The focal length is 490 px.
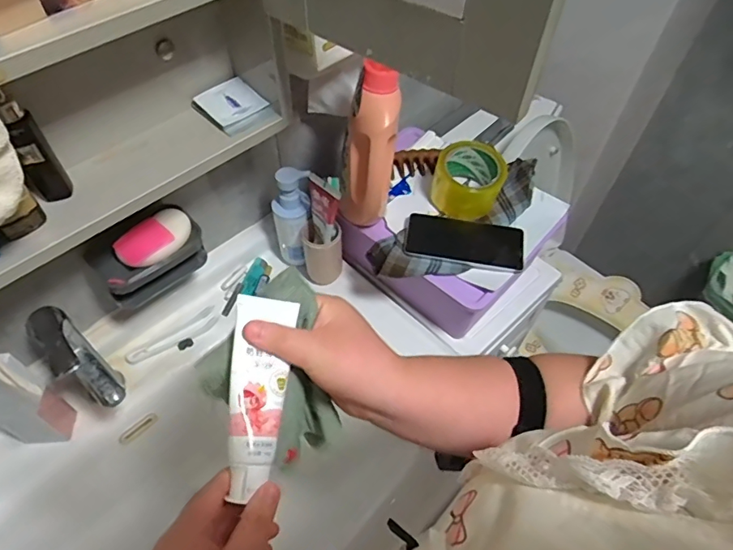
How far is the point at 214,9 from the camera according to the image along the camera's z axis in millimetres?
526

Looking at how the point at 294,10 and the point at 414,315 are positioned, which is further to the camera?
the point at 414,315

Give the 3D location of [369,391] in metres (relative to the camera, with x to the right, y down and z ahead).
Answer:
(0.002, 0.079, 0.335)

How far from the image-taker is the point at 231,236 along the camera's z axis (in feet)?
2.57

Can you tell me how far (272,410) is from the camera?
0.32 m

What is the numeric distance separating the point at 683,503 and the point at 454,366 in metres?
0.17

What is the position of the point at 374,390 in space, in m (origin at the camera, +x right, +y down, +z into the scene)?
(0.005, 0.079, 0.335)

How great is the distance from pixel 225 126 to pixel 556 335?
3.830 feet

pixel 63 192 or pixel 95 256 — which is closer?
pixel 63 192

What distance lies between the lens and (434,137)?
83.2 centimetres

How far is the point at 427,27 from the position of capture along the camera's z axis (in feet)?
1.18

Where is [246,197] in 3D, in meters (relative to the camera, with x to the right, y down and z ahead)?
(-0.189, -0.121, 0.758)

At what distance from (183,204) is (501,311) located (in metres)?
0.53

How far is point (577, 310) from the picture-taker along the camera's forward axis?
1290 mm

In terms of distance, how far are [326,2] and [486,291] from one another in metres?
0.40

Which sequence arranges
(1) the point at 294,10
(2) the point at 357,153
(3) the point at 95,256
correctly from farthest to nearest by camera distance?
1. (2) the point at 357,153
2. (3) the point at 95,256
3. (1) the point at 294,10

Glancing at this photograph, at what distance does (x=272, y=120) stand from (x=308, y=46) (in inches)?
3.61

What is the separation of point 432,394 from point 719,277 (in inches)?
55.23

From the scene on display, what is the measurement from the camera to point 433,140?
2.745 feet

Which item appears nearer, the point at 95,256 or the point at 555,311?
the point at 95,256

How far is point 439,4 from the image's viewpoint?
344 mm

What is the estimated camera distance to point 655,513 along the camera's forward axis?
0.21 m

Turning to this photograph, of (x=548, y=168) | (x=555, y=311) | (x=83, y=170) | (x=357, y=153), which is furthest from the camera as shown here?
(x=555, y=311)
